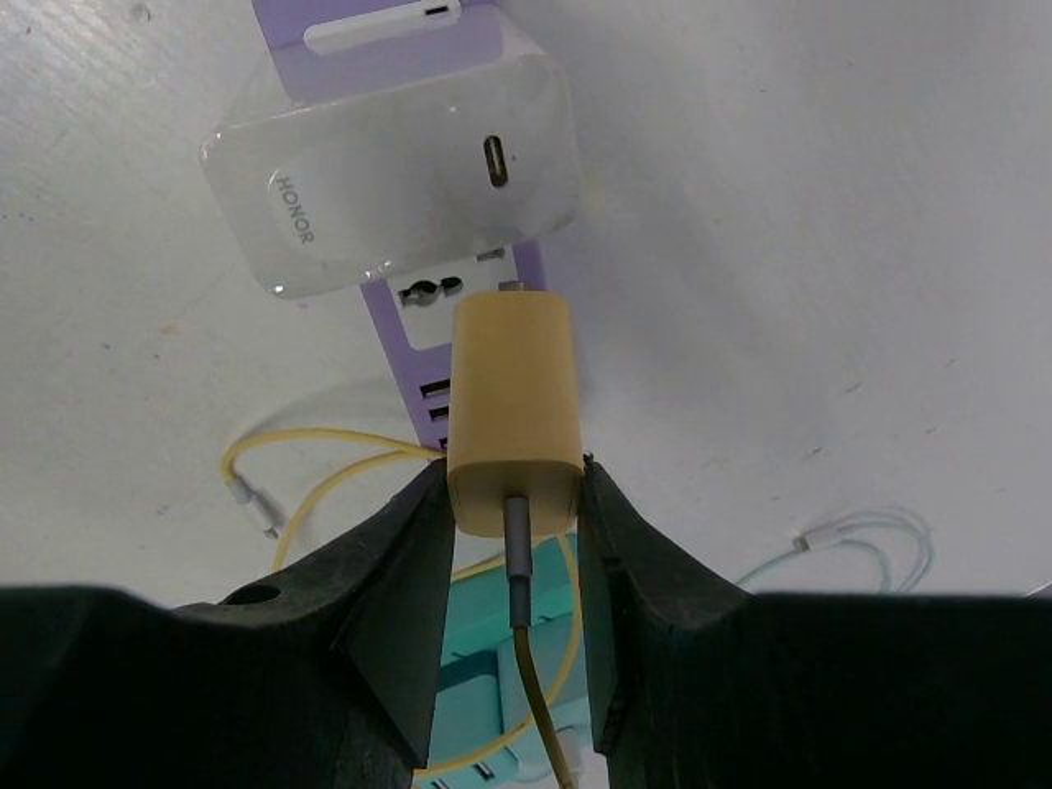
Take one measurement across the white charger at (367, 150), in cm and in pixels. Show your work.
Real size ≈ 5.3 cm
Opposite edges: (216, 193), (567, 94)
Size in pixels = sqrt((567 - 216)^2 + (193 - 94)^2) = 365 px
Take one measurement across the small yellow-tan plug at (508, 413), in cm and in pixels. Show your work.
Real size ≈ 2.7 cm
Opposite edges: (451, 413), (579, 413)
Size in pixels = 579 - 451 = 128 px
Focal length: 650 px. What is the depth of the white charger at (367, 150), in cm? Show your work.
Distance = focal length * real size / size in pixels = 650 * 5.3 / 365 = 9.4 cm
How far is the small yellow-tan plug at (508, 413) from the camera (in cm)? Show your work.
Distance = focal length * real size / size in pixels = 650 * 2.7 / 128 = 13.7 cm
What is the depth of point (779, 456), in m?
0.291
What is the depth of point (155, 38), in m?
0.149
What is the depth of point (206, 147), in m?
0.089
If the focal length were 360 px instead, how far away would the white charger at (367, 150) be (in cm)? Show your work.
Distance = focal length * real size / size in pixels = 360 * 5.3 / 365 = 5.2 cm
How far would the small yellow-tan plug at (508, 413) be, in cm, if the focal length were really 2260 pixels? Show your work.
Distance = focal length * real size / size in pixels = 2260 * 2.7 / 128 = 47.7 cm
